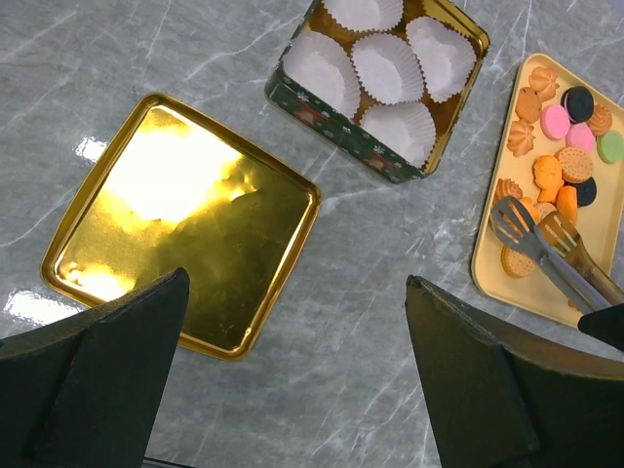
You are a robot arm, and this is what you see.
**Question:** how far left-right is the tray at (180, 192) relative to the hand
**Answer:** 10.6cm left

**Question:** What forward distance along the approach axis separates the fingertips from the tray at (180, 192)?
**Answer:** 15.2cm

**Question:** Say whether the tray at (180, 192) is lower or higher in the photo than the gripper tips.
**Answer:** higher

